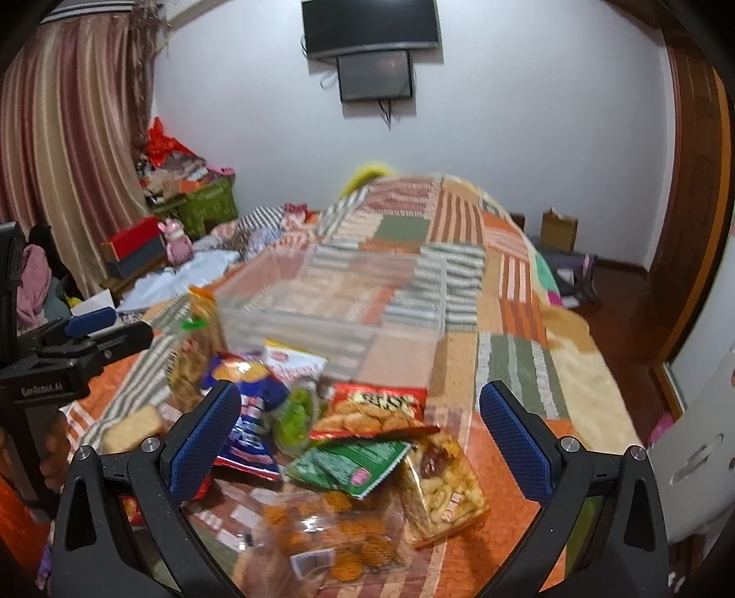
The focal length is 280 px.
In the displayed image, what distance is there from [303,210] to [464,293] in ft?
2.97

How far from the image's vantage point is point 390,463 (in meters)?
0.16

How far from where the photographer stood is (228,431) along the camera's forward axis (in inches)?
3.61

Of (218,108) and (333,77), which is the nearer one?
(333,77)

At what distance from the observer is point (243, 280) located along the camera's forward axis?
35.6cm

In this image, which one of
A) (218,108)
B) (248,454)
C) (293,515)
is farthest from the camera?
(218,108)

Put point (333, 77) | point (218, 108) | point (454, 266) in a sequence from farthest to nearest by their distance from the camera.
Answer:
point (218, 108) > point (333, 77) > point (454, 266)

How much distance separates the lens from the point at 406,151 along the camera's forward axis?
1441mm

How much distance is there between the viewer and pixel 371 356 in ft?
1.01

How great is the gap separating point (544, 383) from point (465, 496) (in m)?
0.17

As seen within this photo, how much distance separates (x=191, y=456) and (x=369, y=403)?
15.0 centimetres

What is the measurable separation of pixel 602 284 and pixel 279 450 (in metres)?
1.99

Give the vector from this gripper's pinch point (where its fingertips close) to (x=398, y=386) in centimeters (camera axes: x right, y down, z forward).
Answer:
(3.8, 4.4, 14.8)

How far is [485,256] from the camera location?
493 mm

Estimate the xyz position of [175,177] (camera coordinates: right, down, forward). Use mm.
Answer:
(-1261, -881, 1510)

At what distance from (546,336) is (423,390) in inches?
7.83

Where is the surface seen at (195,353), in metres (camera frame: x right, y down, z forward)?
(-0.159, 0.046, 0.241)

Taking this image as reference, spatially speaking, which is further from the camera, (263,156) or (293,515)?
(263,156)

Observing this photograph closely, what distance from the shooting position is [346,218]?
2.106 ft

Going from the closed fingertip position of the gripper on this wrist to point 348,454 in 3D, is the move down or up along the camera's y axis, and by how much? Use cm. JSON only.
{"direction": "down", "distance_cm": 5.9}

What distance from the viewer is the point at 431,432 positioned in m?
0.18

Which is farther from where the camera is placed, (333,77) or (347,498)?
(333,77)

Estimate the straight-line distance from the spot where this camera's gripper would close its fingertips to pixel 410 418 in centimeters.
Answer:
7.7

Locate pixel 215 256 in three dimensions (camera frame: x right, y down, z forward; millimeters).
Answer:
(-548, -188, 977)

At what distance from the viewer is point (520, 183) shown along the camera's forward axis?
1.38m

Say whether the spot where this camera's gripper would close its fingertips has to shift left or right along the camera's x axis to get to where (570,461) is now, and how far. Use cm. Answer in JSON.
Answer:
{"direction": "right", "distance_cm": 5.7}

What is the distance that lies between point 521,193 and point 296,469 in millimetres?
1784
